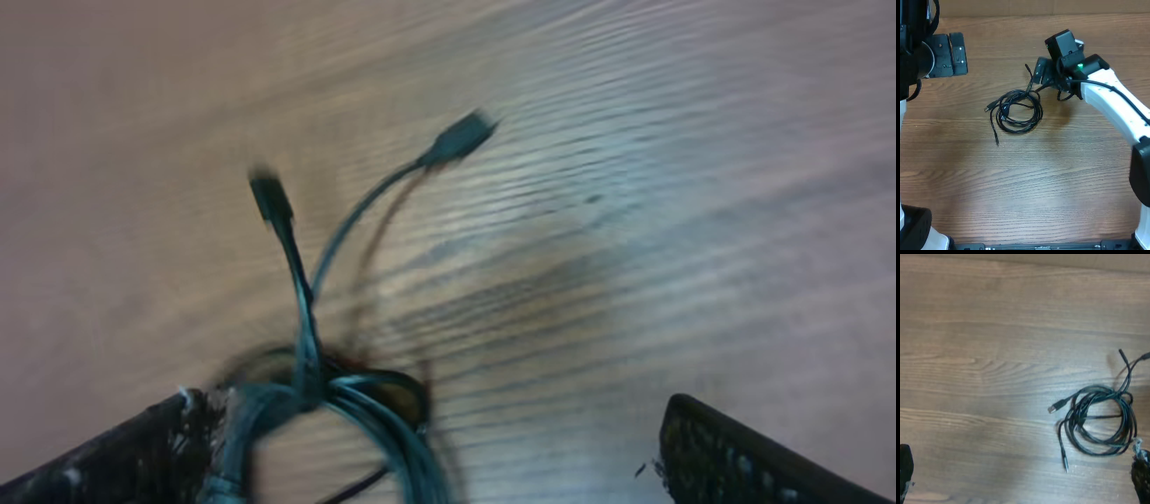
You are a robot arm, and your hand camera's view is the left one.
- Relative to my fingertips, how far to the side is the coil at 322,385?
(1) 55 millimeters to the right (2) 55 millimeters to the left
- 2
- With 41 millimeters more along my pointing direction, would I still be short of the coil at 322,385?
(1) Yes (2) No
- 1
